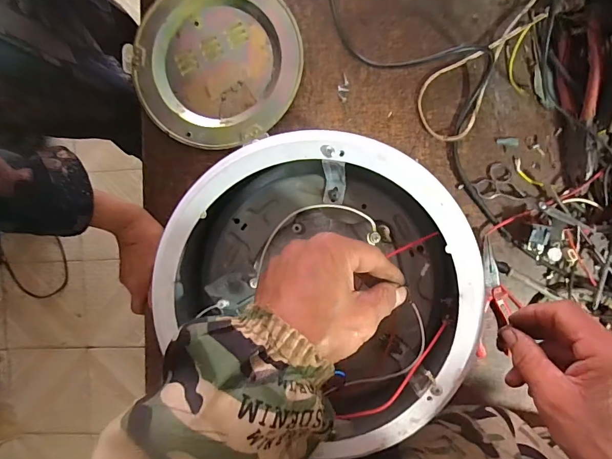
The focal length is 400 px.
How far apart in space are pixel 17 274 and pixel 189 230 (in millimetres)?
1223

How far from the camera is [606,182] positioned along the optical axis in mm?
437

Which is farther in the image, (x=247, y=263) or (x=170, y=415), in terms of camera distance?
(x=247, y=263)

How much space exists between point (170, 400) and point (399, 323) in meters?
0.20

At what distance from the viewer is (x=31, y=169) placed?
38.7 cm

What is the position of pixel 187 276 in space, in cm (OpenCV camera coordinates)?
(-11.1, 4.4, 38.8)

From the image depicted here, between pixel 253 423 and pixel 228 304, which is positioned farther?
pixel 228 304

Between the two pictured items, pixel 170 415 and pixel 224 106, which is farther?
pixel 224 106

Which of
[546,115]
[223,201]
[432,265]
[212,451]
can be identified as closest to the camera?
[212,451]

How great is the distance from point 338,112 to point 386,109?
0.192 ft

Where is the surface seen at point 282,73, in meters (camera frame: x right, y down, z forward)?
(-0.027, -0.185, 0.479)

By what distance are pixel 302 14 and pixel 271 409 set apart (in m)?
0.45

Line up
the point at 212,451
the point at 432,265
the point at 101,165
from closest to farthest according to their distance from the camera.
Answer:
the point at 212,451, the point at 432,265, the point at 101,165

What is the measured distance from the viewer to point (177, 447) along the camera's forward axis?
225 millimetres

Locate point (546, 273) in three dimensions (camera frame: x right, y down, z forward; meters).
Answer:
(0.290, 0.053, 0.469)

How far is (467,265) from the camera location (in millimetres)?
291

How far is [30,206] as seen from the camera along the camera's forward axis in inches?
15.26

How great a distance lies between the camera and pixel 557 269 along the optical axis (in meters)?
0.46

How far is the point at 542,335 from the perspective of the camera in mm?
314

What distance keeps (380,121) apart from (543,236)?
0.23 metres

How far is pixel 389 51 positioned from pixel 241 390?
1.376ft

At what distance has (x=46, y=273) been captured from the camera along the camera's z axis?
1.26 m

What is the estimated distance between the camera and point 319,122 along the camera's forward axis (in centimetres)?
49.2
